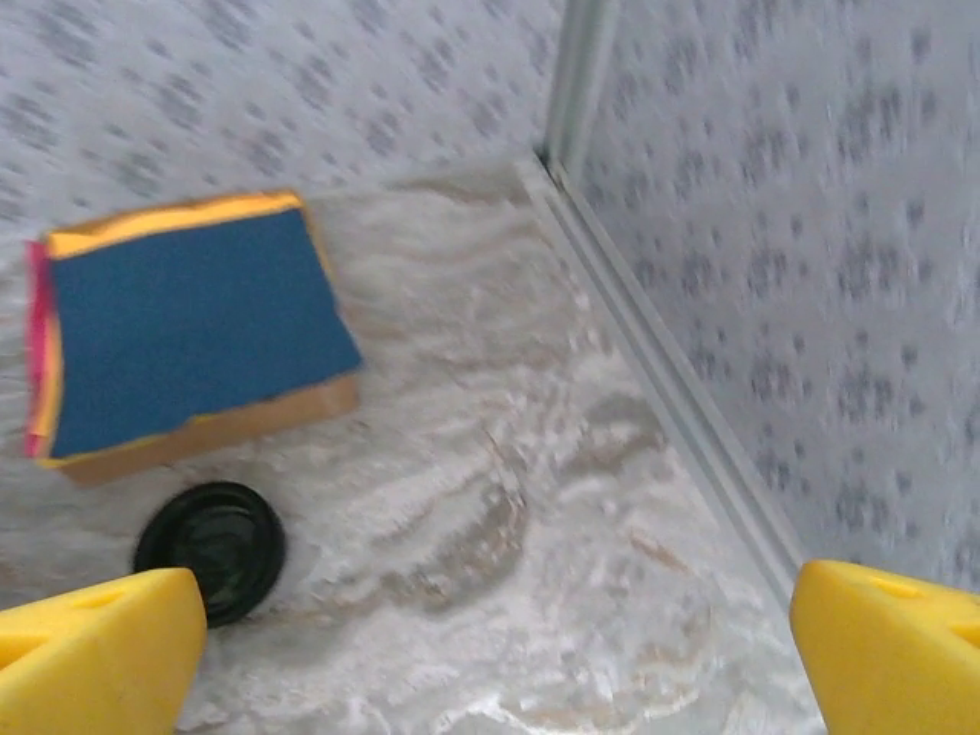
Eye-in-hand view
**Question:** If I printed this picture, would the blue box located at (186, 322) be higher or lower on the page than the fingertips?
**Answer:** The blue box located at (186, 322) is higher in the picture.

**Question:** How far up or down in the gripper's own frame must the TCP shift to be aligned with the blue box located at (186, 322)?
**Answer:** Move 8.6 cm down.

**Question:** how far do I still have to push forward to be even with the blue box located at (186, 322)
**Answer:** 34.6 cm forward.

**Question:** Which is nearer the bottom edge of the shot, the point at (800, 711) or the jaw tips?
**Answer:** The point at (800, 711) is nearer the bottom of the shot than the jaw tips.

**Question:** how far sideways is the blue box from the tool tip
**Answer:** Probably 22.7 cm to the left.

